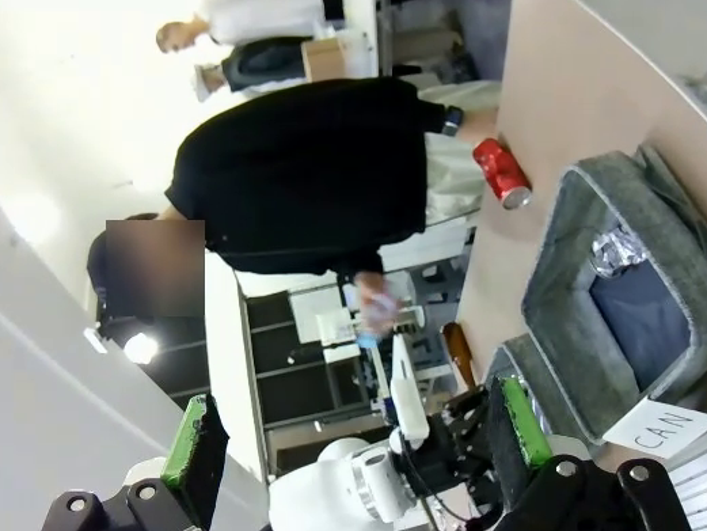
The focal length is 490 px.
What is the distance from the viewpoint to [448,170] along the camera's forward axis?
109.2 centimetres

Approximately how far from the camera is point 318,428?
5.533 metres

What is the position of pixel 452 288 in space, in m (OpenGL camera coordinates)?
(0.759, -0.174, -3.744)

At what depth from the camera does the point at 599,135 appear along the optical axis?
0.533m

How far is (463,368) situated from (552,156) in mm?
742

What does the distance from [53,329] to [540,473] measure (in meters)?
2.838

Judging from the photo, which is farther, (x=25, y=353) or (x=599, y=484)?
(x=25, y=353)

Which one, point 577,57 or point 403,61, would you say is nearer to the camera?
point 577,57

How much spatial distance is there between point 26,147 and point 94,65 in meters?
0.978

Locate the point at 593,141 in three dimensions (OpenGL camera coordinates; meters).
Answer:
(0.295, 0.153, -0.549)

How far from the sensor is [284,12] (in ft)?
8.301

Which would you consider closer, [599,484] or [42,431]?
[599,484]

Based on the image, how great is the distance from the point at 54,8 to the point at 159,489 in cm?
380.2

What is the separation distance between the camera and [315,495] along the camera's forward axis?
0.519 m

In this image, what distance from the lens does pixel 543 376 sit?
697 millimetres

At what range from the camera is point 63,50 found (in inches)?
116.42

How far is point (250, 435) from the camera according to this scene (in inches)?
202.71
